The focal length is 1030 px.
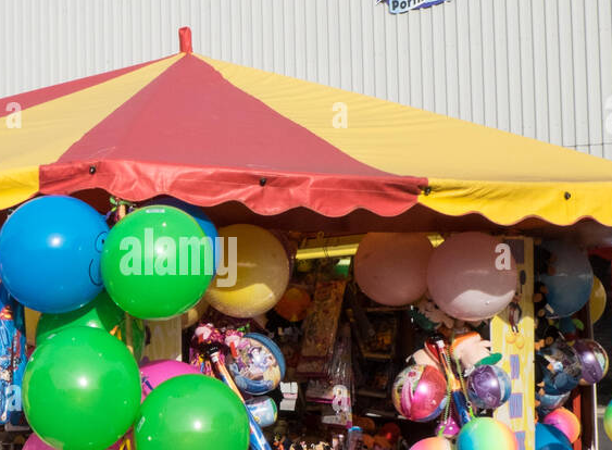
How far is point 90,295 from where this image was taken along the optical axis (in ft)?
13.7

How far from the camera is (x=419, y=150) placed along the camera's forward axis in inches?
231

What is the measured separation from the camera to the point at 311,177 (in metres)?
4.64

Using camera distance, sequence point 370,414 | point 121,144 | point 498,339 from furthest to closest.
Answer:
1. point 370,414
2. point 498,339
3. point 121,144

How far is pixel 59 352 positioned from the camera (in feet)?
12.6

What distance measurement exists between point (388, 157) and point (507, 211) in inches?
27.0

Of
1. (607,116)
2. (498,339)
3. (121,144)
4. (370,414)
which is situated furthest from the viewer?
(607,116)

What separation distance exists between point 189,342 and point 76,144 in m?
1.22

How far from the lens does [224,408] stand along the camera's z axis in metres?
3.97

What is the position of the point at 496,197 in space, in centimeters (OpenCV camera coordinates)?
(90, -12, 509)

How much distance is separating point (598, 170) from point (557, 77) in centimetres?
1079

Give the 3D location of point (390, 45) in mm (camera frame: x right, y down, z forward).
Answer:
(1335, -2892, 17276)

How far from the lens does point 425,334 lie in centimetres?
624

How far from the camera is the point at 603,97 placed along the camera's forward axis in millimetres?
16454

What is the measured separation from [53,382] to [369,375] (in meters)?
3.82

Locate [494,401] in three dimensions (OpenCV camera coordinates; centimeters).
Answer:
(102, 97, 575)

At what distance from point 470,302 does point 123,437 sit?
7.54ft

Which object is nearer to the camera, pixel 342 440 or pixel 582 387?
pixel 342 440

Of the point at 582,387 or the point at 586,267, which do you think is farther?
the point at 582,387

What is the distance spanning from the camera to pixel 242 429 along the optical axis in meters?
4.05

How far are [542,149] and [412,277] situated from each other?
1541 mm

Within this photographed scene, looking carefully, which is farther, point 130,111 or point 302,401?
point 302,401

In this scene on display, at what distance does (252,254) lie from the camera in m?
5.11
